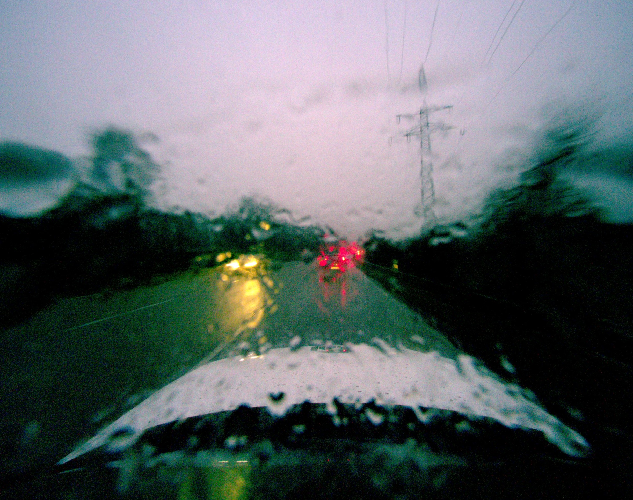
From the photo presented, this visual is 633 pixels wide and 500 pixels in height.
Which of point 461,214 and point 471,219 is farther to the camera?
point 461,214

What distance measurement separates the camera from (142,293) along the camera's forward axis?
10.3 meters

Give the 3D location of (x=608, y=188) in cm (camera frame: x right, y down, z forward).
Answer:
(765, -160, 621)

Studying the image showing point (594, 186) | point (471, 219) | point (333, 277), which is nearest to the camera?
point (594, 186)

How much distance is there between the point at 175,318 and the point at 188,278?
11.4 m

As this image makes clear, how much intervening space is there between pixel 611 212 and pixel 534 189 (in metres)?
1.96

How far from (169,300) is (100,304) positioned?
183cm

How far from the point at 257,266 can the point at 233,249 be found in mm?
7619

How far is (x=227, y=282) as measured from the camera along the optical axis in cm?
1324

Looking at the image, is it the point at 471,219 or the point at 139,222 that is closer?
the point at 471,219

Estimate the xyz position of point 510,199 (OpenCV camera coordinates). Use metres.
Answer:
(7.03, -1.81, 8.76)

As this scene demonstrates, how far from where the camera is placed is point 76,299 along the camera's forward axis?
9.44 metres

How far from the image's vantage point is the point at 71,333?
523 centimetres

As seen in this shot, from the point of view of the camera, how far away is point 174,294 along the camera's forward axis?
382 inches

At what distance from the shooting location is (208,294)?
9.54m

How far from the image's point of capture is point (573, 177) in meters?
8.19

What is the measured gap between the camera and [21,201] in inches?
902

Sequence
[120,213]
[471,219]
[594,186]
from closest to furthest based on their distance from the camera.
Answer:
[594,186], [471,219], [120,213]

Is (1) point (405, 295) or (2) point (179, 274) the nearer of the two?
(1) point (405, 295)

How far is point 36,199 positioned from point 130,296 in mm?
20061

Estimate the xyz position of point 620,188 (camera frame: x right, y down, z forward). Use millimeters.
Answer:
(8442, -1677, 6568)

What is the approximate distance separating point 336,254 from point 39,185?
26.7 m

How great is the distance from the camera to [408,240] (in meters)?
19.6
